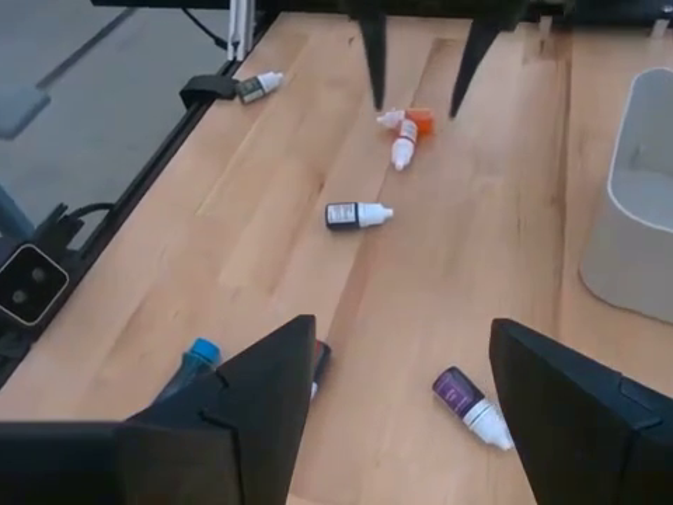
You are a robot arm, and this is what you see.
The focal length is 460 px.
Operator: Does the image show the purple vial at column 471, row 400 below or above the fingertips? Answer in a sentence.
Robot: The purple vial at column 471, row 400 appears below the fingertips in the image.
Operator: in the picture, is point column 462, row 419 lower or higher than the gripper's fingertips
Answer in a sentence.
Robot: Point column 462, row 419 is lower in the picture.
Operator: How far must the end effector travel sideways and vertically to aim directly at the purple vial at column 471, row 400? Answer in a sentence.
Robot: Aligning the claw with the purple vial at column 471, row 400 in the gripper's own frame takes 1.7 in right and 3.9 in down.
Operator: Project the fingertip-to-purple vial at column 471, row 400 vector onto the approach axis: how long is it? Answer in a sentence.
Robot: Along the tool axis, the purple vial at column 471, row 400 sits beyond the tool tip by 4.0 in.
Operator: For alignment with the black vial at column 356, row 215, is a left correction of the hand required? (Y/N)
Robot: Y
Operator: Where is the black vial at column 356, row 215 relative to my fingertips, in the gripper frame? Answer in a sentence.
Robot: The hand-frame displacement from the fingertips to the black vial at column 356, row 215 is 0.8 in left, 1.3 in down and 8.7 in forward.
